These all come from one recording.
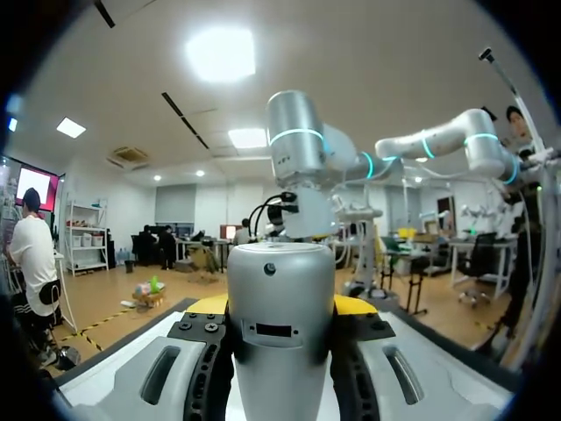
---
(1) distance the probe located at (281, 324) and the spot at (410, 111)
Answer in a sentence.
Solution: From the probe located at (281, 324) to the spot at (410, 111) it is 2.98 m.
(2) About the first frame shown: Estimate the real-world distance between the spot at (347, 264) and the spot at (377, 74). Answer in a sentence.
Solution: distance from the spot at (347, 264) to the spot at (377, 74) is roughly 3.92 m
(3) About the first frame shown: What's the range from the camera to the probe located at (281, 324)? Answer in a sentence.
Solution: Measured from the camera, the probe located at (281, 324) is 0.07 m away.
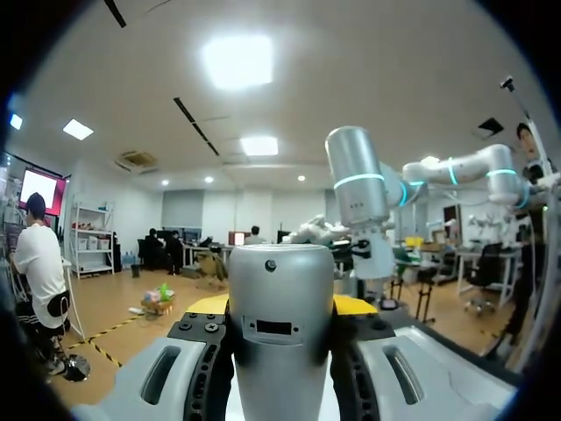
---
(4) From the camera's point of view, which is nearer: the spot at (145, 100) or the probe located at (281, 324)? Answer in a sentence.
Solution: For the spot at (145, 100) versus the probe located at (281, 324), closer to the camera is the probe located at (281, 324).
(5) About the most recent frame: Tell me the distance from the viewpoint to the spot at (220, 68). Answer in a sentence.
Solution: The spot at (220, 68) has a depth from the camera of 1.26 m.
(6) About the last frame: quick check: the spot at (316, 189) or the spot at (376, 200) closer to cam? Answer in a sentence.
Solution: In the comparison between the spot at (316, 189) and the spot at (376, 200), the closer to the camera is the spot at (376, 200).
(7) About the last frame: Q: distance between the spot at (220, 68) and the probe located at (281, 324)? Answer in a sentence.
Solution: The distance from the spot at (220, 68) to the probe located at (281, 324) is 1.97 m.
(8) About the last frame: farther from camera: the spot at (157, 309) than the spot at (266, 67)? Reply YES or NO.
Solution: YES
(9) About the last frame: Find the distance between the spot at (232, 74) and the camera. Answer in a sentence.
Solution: The distance from the camera to the spot at (232, 74) is 1.38 m.
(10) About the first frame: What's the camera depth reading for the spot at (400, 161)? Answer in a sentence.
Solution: The spot at (400, 161) lies at roughly 0.58 m from the camera.
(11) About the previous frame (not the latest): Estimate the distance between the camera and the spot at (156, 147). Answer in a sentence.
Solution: The camera sees the spot at (156, 147) at a depth of 2.80 m.
